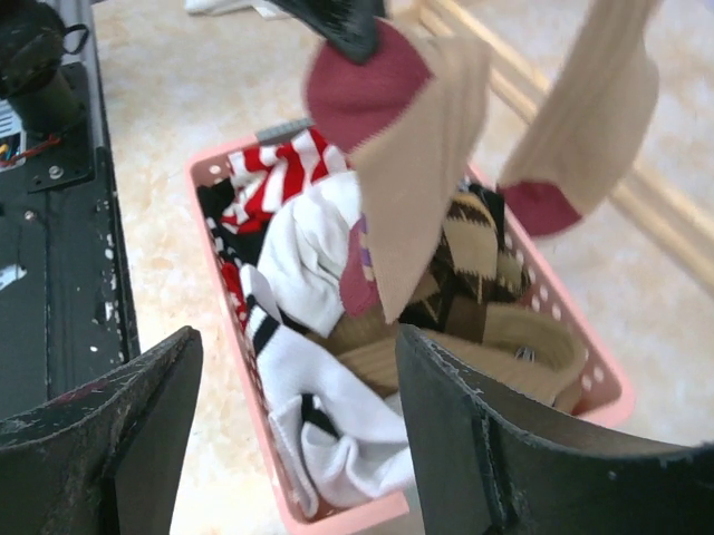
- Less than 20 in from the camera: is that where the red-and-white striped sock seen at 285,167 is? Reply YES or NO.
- YES
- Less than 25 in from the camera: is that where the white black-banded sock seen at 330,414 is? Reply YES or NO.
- YES
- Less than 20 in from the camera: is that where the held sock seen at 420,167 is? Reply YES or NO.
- YES
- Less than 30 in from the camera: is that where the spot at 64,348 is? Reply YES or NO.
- YES
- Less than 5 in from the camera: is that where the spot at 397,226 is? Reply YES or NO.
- NO
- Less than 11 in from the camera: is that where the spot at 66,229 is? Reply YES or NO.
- NO
